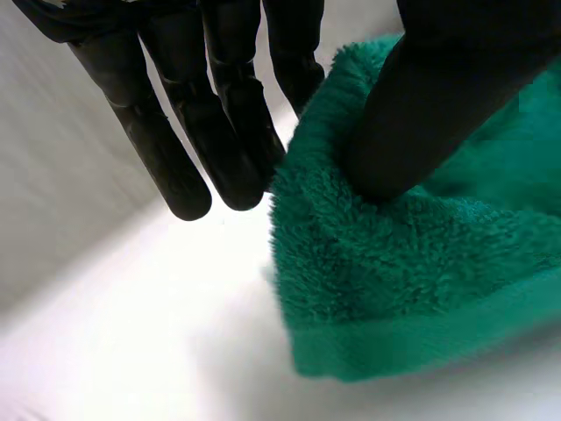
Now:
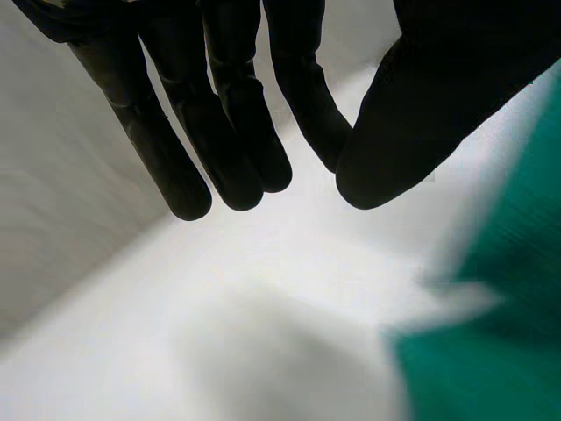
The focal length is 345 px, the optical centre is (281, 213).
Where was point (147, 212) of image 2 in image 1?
[140, 188]
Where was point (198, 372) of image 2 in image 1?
[178, 320]
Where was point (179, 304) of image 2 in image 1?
[165, 266]
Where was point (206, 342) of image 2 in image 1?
[187, 296]
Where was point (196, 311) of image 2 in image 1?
[180, 271]
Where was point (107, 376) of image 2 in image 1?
[96, 330]
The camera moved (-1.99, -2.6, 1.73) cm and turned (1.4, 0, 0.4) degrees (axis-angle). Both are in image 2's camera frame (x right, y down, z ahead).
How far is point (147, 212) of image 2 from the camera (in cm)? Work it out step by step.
Match in image 1: (140, 188)
Lens distortion: small
Corrected for the turn = (140, 188) rotated by (-1.4, 0, -0.4) degrees = (140, 197)
Shift in y = 197 − 212 = -15 px
Pixels from centre = 197 − 213 = -16 px
Depth = (focal length × move down − pixels from centre × move ahead) / shift = (345 × (-2.6) − (-16) × 1.73) / (-15) = (-897 − (-27.68)) / (-15) = -869.32 / (-15) = 58.0 cm
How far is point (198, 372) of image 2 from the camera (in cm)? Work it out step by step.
Match in image 1: (178, 320)
Lens distortion: small
Corrected for the turn = (178, 320) rotated by (-1.4, 0, -0.4) degrees = (178, 330)
Shift in y = 330 − 372 = -42 px
Pixels from centre = 330 − 213 = 117 px
Depth = (focal length × move down − pixels from centre × move ahead) / shift = (345 × (-2.6) − 117 × 1.73) / (-42) = (-897 − 202.41) / (-42) = -1099.41 / (-42) = 26.2 cm
